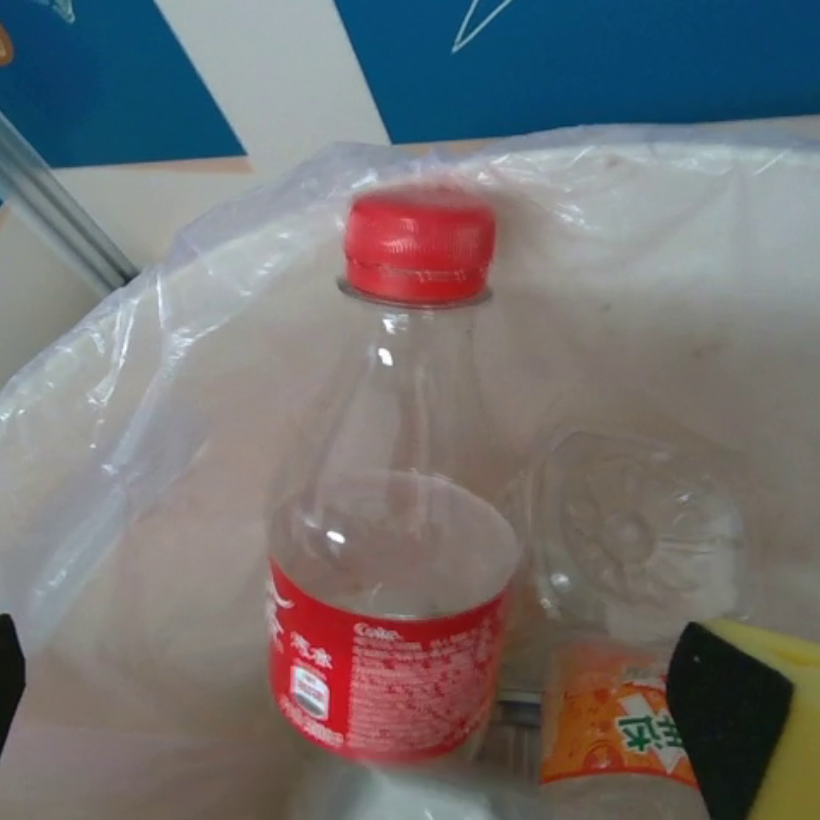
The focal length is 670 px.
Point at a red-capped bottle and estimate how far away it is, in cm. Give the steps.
Pixel: (393, 545)
Edges: (386, 761), (410, 186)
Size in pixels = sqrt((410 - 386)^2 + (761 - 186)^2) = 576 px
True size ≈ 13.2 cm
Depth = focal length * true size / size in pixels = 670 * 13.2 / 576 = 15.4 cm
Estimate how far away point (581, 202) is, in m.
0.138
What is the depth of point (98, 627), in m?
0.189
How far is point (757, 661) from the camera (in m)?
0.076
